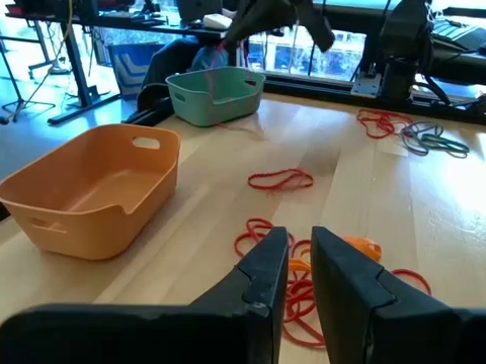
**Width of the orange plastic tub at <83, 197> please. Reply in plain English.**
The orange plastic tub at <83, 197> is approximately 0.151 metres in width.

